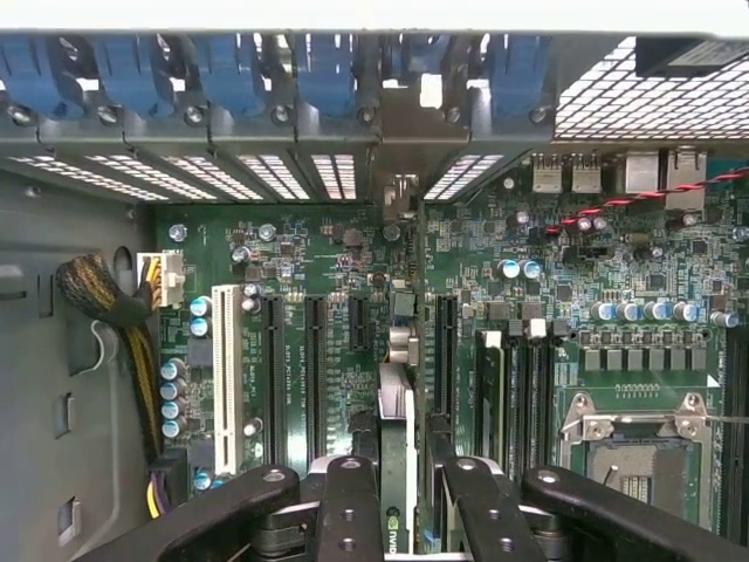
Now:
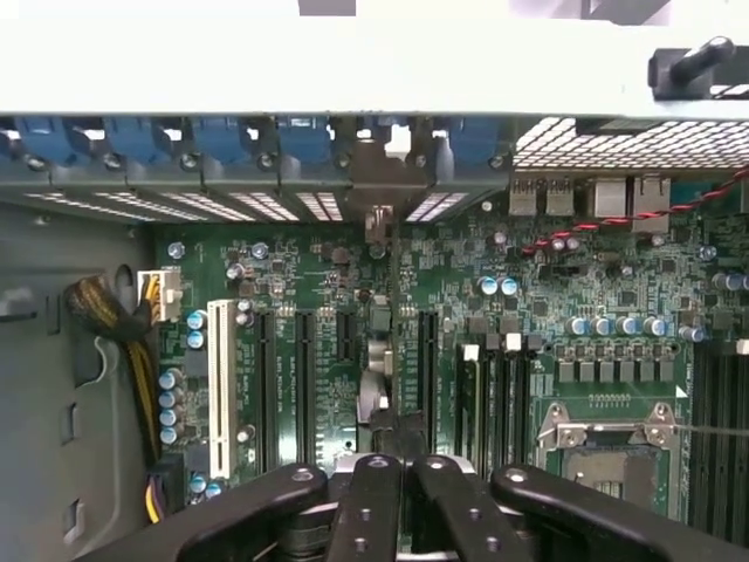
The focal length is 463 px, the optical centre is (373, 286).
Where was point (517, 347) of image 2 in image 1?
[542, 333]
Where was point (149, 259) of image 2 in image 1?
[149, 242]
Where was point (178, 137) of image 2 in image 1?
[182, 87]
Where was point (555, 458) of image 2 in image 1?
[580, 451]
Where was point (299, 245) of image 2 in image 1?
[308, 226]
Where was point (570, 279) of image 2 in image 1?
[596, 261]
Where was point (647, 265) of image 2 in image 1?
[677, 246]
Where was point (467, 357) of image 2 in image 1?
[489, 344]
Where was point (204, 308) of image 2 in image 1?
[208, 294]
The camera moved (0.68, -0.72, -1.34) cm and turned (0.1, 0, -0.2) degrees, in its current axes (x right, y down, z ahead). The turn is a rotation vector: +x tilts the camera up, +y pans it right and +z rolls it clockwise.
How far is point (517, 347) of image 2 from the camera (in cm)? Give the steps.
In image 1: (542, 333)
Lens distortion: small
Without the rotation = (542, 333) rotated by (-0.1, 0, 0.2) degrees = (542, 334)
Shift in x = 542 - 517 = 25 px
Pixels from centre = 542 - 373 = 169 px
Depth = (focal length · move right - pixels from centre · move ahead) / shift = (463 · 0.68 - 169 · (-1.34)) / 25 = (314.84 - (-226.46)) / 25 = 541.3 / 25 = 21.7 cm
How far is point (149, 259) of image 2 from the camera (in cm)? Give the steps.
In image 1: (149, 242)
Lens distortion: small
Without the rotation = (149, 242) rotated by (-0.1, 0, 0.2) degrees = (149, 242)
Shift in y = 242 - 259 = -17 px
Pixels from centre = 242 - 286 = -44 px
Depth = (focal length · move down - pixels from centre · move ahead) / shift = (463 · (-0.72) - (-44) · (-1.34)) / (-17) = (-333.36 - 58.96) / (-17) = -392.32 / (-17) = 23.1 cm
